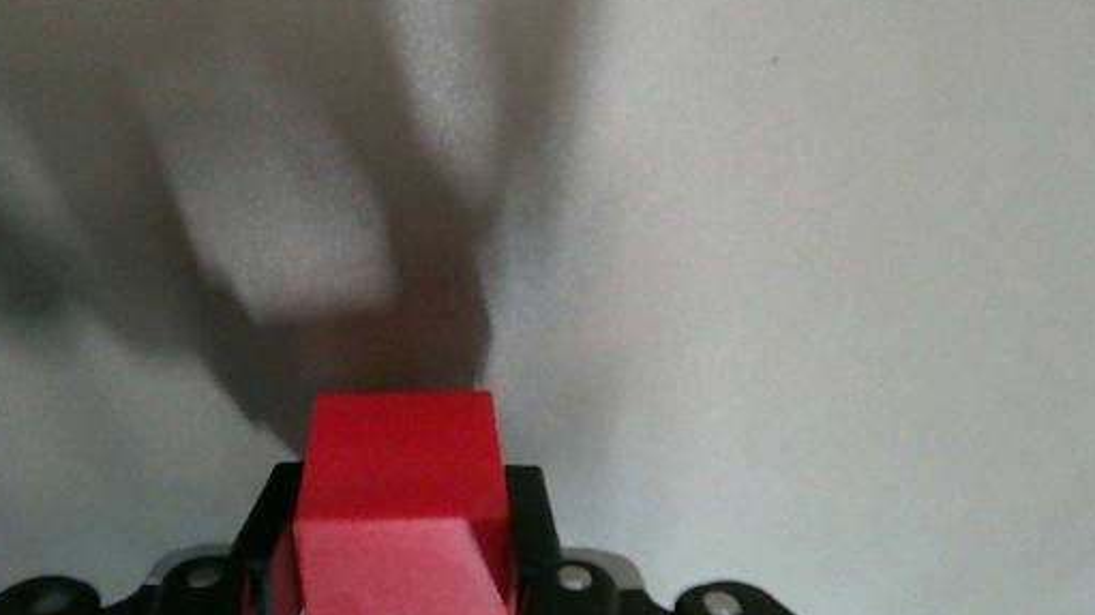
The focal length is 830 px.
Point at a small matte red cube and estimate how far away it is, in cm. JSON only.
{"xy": [403, 513], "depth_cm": 13.6}
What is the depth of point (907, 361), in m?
0.195
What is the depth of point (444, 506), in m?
0.137
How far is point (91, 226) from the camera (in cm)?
13.8
